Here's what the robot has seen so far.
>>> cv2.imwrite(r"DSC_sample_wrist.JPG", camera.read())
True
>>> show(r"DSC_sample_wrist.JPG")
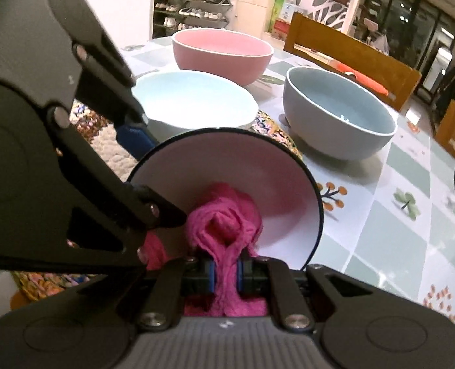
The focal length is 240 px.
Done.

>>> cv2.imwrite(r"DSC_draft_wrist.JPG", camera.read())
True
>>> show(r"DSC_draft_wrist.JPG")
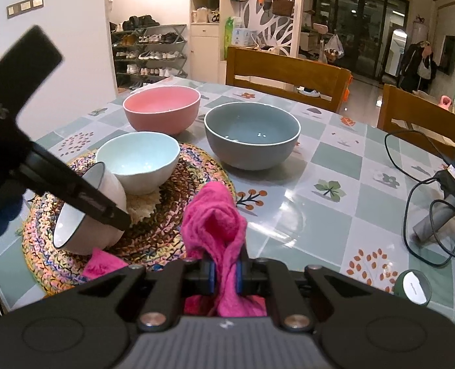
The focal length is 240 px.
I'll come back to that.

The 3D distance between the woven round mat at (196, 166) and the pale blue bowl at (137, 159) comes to 97mm.
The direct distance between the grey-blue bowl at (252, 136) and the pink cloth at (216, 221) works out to 350mm.
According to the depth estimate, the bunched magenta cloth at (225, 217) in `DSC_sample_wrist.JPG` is 111mm from the camera.
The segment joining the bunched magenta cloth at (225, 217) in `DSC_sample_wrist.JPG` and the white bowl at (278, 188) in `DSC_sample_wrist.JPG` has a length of 32mm.
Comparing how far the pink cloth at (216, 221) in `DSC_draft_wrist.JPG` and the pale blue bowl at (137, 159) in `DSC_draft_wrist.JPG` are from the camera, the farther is the pale blue bowl.
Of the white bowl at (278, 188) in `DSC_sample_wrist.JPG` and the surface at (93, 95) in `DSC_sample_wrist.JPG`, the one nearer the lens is the surface at (93, 95) in `DSC_sample_wrist.JPG`.
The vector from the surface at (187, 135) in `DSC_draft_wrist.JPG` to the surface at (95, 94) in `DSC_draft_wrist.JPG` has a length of 1473mm.
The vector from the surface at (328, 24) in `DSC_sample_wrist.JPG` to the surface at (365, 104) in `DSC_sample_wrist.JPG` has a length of 2397mm.
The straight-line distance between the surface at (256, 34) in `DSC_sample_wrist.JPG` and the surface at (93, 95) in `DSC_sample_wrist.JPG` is 2646mm.
